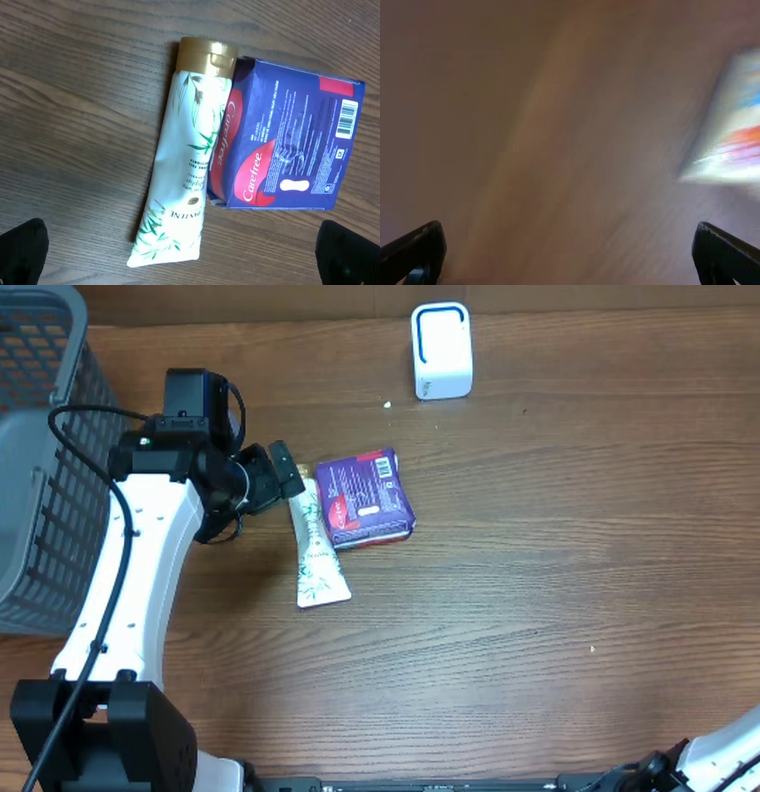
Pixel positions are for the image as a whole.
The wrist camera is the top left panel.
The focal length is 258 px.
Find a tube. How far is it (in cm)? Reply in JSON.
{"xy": [189, 182], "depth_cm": 20.9}
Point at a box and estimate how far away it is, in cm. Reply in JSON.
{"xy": [284, 138], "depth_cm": 20.6}
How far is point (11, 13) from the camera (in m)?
0.194
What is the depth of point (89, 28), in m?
0.209
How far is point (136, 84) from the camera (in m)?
0.227
